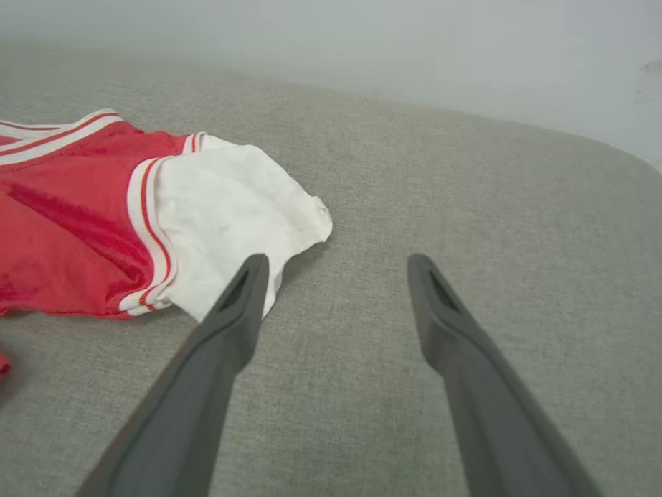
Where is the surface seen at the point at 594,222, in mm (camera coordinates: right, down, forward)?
(208, -21, 269)

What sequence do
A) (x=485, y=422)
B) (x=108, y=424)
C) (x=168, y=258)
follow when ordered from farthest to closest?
(x=168, y=258) > (x=108, y=424) > (x=485, y=422)

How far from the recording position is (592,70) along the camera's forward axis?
43.4cm

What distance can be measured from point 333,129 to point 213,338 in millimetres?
256

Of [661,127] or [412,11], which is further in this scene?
[661,127]

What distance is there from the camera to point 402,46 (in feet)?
1.48

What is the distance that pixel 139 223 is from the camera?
7.64 inches

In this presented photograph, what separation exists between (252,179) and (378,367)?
133mm

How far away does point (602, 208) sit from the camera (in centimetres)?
28.2

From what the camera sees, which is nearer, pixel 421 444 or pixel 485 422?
pixel 485 422

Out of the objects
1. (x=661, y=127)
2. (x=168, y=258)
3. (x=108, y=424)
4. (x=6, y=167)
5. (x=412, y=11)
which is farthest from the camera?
(x=661, y=127)

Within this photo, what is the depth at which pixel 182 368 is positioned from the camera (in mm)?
69

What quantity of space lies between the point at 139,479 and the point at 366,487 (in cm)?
13.9

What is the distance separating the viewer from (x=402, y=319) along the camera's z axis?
0.667 feet

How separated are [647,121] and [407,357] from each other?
1.810ft

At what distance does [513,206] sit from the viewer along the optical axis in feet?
0.88

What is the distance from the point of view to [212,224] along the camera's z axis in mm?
198

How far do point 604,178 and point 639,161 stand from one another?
95mm

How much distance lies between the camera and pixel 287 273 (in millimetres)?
211

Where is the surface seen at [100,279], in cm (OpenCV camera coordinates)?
(-11.9, 1.6, 17.9)

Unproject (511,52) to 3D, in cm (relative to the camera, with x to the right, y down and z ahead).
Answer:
(23.0, -25.1, 43.4)

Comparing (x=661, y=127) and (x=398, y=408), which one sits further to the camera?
(x=661, y=127)

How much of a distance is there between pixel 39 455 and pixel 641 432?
0.997 ft
